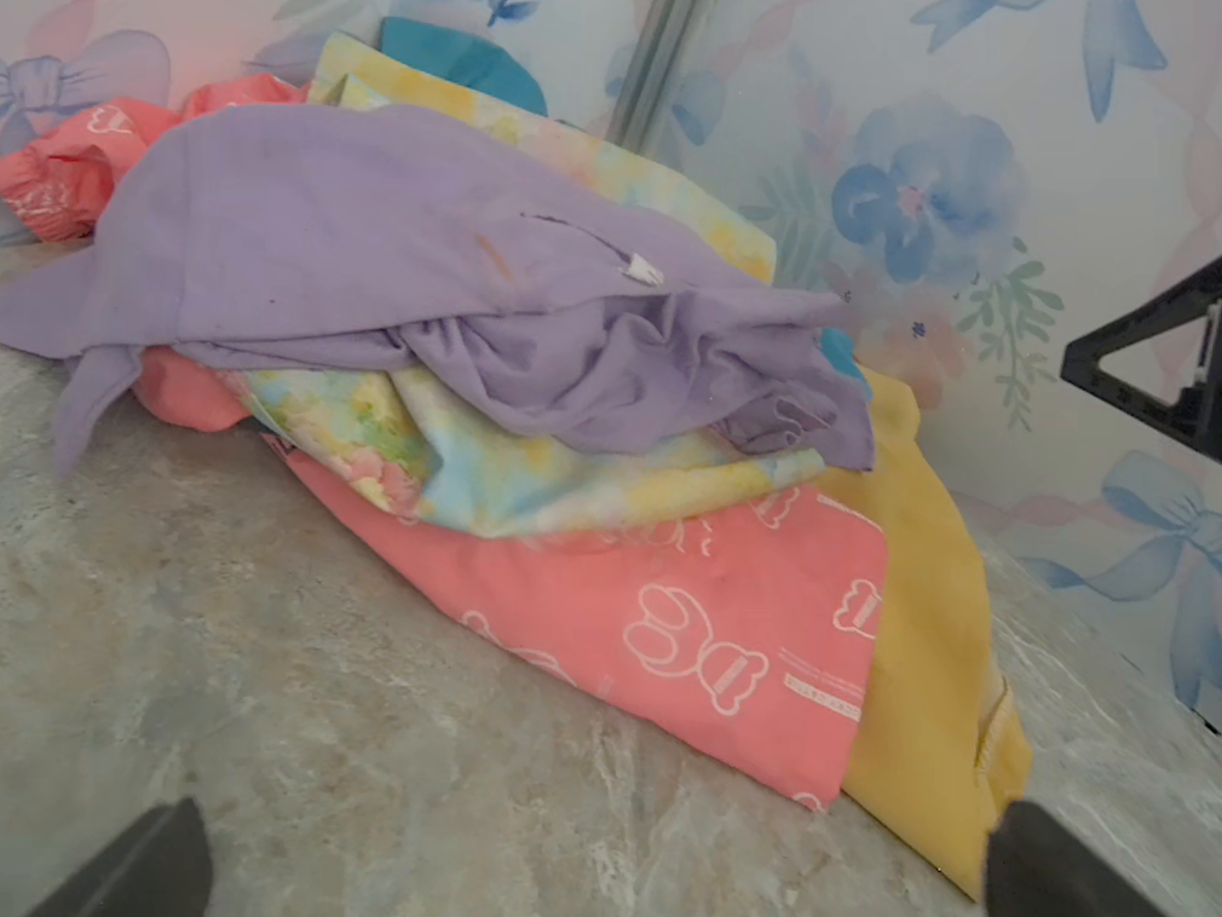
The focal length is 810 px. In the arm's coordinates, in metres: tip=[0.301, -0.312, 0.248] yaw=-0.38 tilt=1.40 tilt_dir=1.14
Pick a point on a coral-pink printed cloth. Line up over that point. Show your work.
Coral-pink printed cloth: at (704, 621)
Going straight down, the gripper lands: below the image
Gap right in the image ≈ 0.122 m
Gap up in the image ≈ 0.199 m
Image right, in the arm's axes = (cos(yaw), sin(yaw)) = (cos(-0.38), sin(-0.38)) = (0.929, -0.371)
Image up, in the arm's axes = (-sin(yaw), cos(yaw)) = (0.371, 0.929)
Move = gap right × image right + gap up × image up = 0.122 × (0.929, -0.371) + 0.199 × (0.371, 0.929) = (0.187, 0.140) m
Target = tip + move = (0.301, -0.312) + (0.187, 0.140) = (0.488, -0.172) m
Distance to move = √(0.187² + 0.140²) = 0.234 m
Already lined up (within 0.02 m)? 0.234 ≥ 0.02, so no
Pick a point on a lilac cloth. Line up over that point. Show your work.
Lilac cloth: at (310, 232)
Going straight down, the gripper lands: below the image
Gap right in the image ≈ -0.091 m
Gap up in the image ≈ 0.268 m
Image right, in the arm's axes = (cos(yaw), sin(yaw)) = (cos(-0.38), sin(-0.38)) = (0.929, -0.371)
Image up, in the arm's axes = (-sin(yaw), cos(yaw)) = (0.371, 0.929)
Move = gap right × image right + gap up × image up = -0.091 × (0.929, -0.371) + 0.268 × (0.371, 0.929) = (0.015, 0.283) m
Target = tip + move = (0.301, -0.312) + (0.015, 0.283) = (0.316, -0.029) m
Distance to move = √(0.015² + 0.283²) = 0.283 m
Already lined up (within 0.02 m)? 0.283 ≥ 0.02, so no
